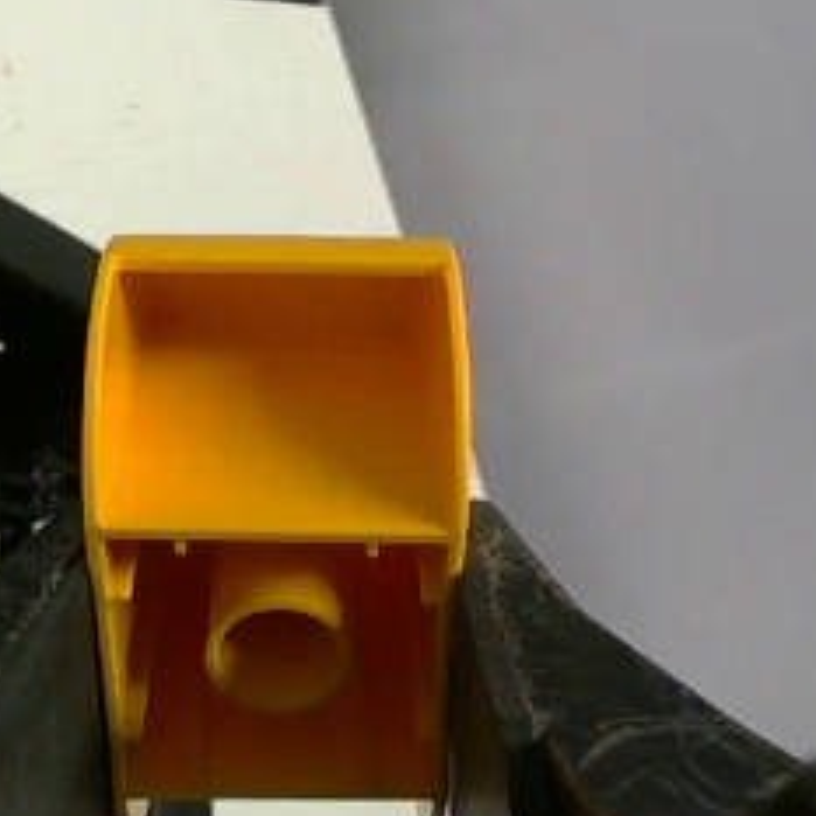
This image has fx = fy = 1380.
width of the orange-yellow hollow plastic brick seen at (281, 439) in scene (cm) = 3
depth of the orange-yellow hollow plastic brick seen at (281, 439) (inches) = 5
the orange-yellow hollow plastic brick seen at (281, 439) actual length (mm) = 53
